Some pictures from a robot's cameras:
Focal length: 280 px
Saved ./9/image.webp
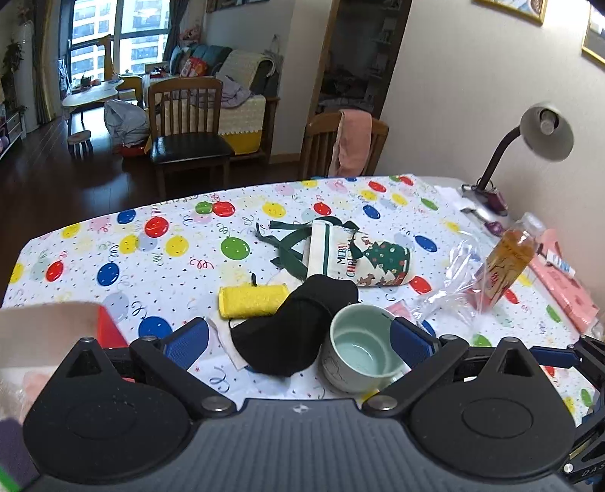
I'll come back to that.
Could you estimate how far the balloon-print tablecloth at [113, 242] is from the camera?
38.3 cm
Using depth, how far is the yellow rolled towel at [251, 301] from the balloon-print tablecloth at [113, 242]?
25.7 cm
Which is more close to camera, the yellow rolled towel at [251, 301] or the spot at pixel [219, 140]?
the yellow rolled towel at [251, 301]
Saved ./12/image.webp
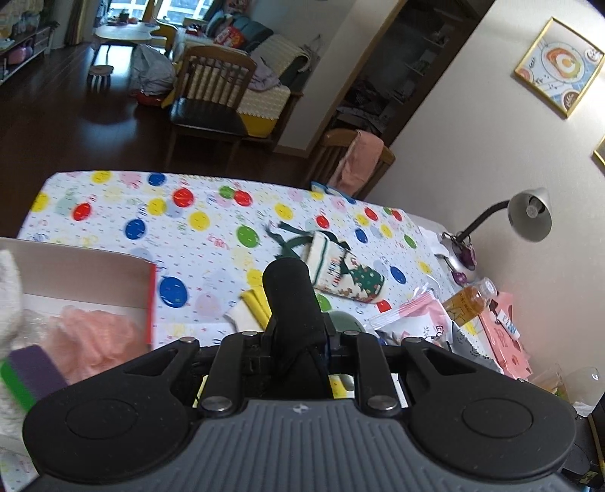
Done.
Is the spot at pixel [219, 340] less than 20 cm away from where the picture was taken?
no
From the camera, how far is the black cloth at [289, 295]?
11.9 cm
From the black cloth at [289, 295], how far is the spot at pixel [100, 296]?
29.8 cm
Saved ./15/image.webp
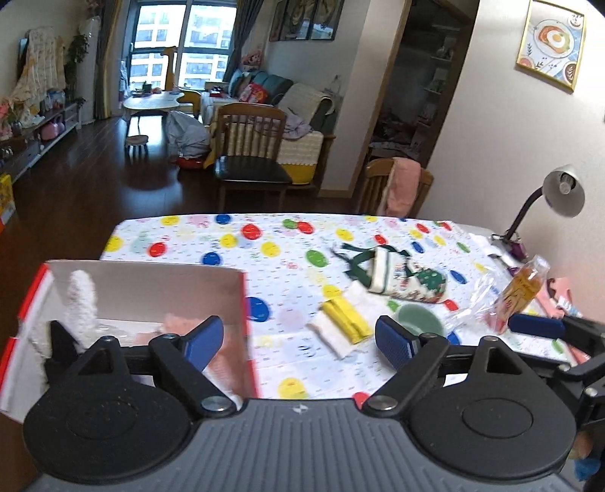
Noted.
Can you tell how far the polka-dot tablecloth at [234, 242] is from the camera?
53.8 cm
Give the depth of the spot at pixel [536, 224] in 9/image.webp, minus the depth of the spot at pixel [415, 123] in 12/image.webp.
-82.4 cm
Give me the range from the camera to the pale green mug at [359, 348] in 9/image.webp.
31.8 cm
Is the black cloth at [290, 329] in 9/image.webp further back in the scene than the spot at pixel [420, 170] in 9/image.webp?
no
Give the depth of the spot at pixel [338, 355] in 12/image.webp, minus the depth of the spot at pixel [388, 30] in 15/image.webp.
-147.4 cm
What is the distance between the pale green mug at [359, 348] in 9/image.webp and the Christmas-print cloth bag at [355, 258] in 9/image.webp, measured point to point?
12.7 cm
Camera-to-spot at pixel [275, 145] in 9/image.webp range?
206.7 cm
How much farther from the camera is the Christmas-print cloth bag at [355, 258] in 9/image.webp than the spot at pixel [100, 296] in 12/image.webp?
10.3 cm
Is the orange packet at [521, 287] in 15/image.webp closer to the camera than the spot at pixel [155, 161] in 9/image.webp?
yes
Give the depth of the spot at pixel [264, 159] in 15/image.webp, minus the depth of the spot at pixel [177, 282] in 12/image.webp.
132.4 cm
